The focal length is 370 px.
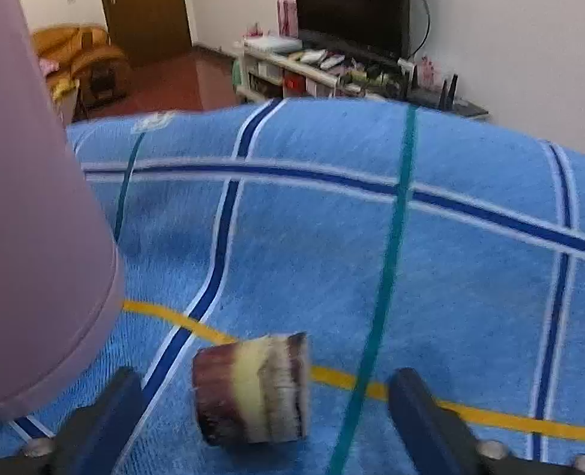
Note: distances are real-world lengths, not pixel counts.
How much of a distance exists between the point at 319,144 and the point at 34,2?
13.849 feet

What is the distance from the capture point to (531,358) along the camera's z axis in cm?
12.2

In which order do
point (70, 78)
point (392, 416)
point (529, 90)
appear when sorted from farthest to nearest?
point (70, 78)
point (529, 90)
point (392, 416)

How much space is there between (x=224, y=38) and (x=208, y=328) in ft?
11.612

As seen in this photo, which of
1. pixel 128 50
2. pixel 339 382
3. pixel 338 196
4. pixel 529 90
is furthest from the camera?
pixel 128 50

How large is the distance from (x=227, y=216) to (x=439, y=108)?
46.52 inches

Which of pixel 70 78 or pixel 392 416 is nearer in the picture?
pixel 392 416

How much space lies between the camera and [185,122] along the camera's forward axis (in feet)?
0.648

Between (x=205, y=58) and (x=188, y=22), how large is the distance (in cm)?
65.4

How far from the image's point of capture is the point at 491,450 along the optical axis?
0.221 ft

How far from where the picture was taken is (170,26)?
3.478m

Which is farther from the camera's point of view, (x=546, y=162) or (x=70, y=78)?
(x=70, y=78)

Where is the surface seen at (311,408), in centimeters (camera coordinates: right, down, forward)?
(0.8, 6.3, 12.5)

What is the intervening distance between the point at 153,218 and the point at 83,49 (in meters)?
3.423

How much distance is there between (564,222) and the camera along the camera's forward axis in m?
0.132

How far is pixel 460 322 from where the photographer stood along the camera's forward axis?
0.432ft

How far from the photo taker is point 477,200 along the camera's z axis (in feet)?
0.468

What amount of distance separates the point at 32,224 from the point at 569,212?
21.9 cm

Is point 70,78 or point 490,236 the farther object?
point 70,78

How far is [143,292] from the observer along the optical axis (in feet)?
0.554

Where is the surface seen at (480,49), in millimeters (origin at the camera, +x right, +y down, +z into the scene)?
(713, -719, 1128)

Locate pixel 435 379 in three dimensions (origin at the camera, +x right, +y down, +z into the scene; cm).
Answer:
(5.6, 5.3, 12.6)

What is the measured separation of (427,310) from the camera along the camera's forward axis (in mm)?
135
